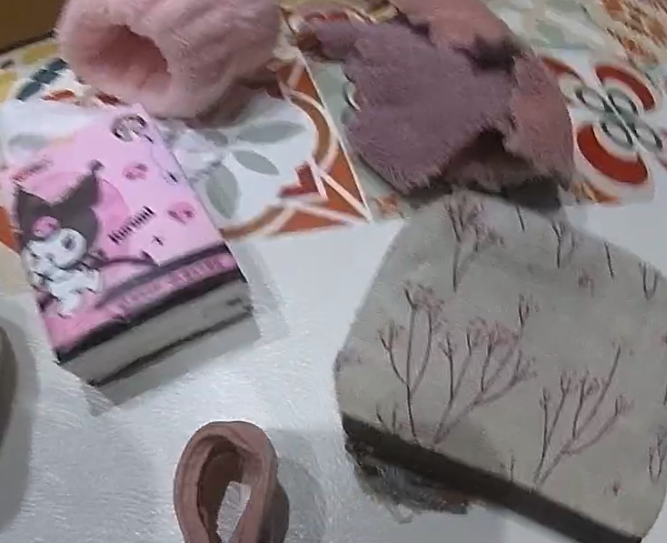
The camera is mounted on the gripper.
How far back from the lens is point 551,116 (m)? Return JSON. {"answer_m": 0.161}
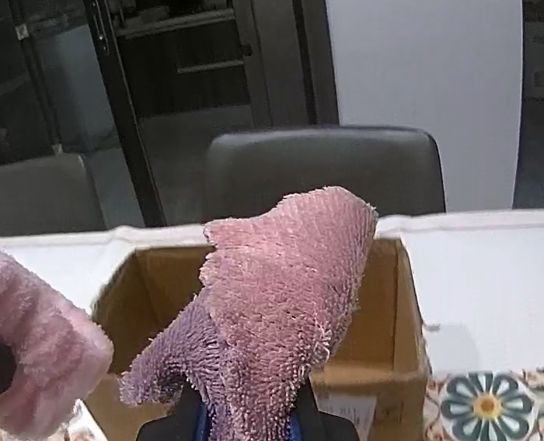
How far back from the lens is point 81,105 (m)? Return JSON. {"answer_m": 1.667}
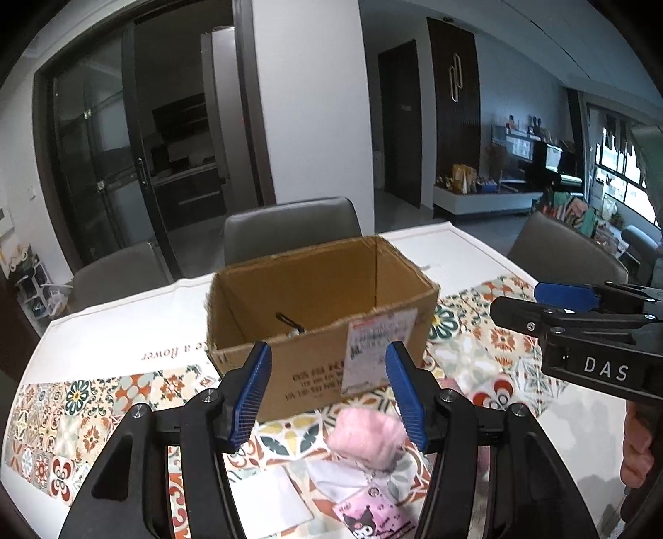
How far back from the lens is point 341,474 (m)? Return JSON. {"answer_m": 0.216}
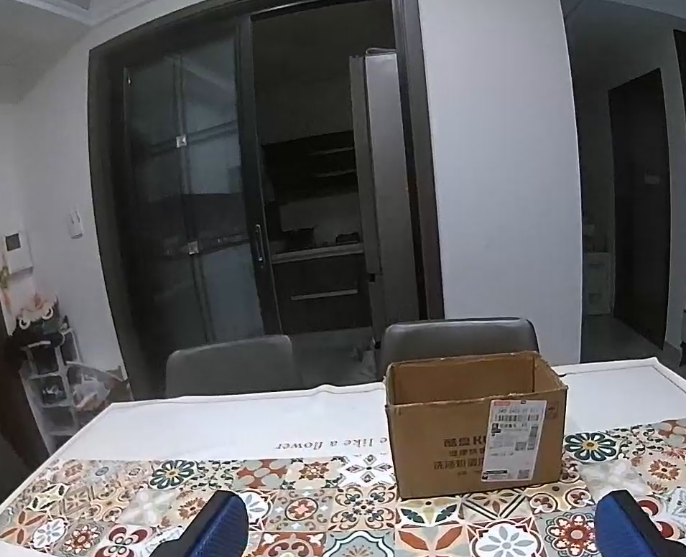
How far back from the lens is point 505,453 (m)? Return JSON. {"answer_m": 0.510}
